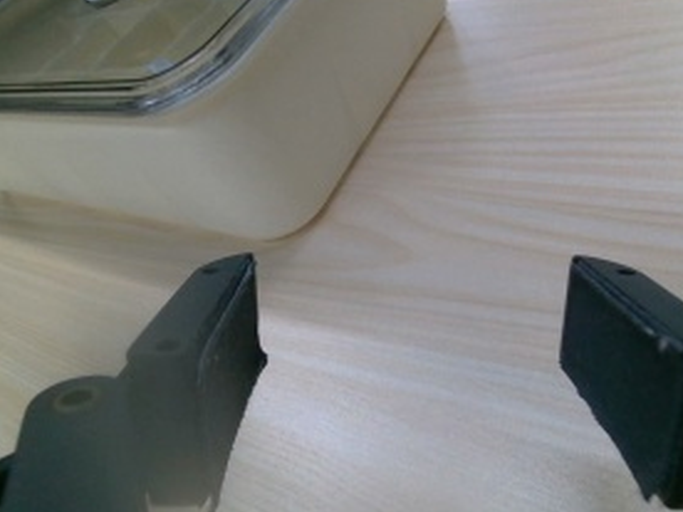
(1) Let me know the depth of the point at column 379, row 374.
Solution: Approx. 174 mm.
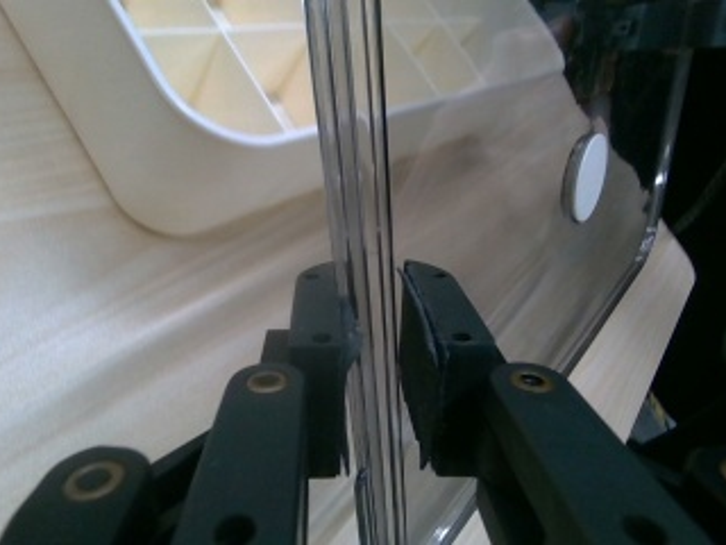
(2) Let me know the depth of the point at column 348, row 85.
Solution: Approx. 76 mm.
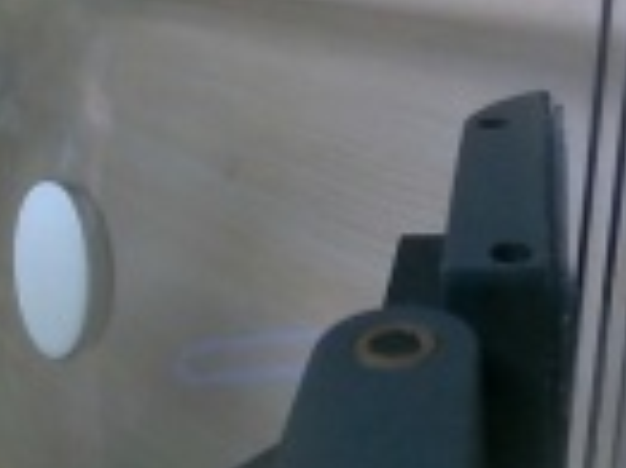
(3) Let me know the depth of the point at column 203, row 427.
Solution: Approx. 254 mm.
